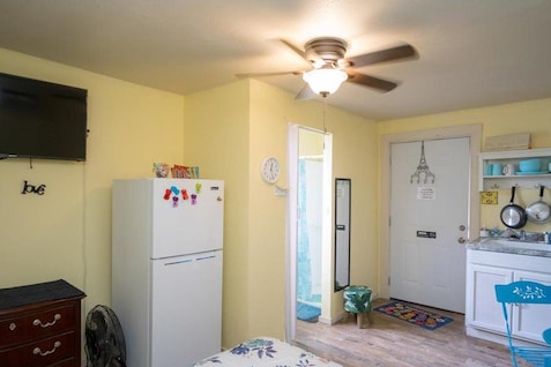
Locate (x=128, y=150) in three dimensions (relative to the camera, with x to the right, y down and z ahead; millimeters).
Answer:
(-1332, -297, 3086)

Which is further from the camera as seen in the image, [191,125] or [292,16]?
[191,125]

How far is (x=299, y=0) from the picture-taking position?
1.72 metres

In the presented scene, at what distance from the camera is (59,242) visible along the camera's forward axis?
2.66m

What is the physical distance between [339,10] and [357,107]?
2.22 m

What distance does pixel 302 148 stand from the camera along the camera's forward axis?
4.55m

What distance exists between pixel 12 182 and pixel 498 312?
4333 millimetres

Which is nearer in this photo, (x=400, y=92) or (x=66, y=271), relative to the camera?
(x=66, y=271)

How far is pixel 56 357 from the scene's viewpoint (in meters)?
2.24

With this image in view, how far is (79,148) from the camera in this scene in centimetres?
266

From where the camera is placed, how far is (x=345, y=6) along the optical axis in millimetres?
1774

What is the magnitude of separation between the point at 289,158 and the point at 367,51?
1.27 metres

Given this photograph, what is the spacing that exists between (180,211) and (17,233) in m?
1.16

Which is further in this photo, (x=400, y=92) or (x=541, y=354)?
(x=400, y=92)

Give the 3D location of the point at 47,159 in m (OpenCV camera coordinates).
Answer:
(-1.73, -0.18, 2.58)

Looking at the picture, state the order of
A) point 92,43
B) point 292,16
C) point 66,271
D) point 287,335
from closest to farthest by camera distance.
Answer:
point 292,16
point 92,43
point 66,271
point 287,335

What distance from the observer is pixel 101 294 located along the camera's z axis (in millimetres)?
2909

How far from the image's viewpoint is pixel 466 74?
2.85m

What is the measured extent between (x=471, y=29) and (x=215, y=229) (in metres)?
2.24

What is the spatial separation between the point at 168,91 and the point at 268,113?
41.9 inches

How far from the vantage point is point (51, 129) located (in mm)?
2511

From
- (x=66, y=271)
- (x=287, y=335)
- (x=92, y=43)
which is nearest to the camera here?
(x=92, y=43)

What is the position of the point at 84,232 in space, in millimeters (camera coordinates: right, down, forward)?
(-1585, 409, 2813)
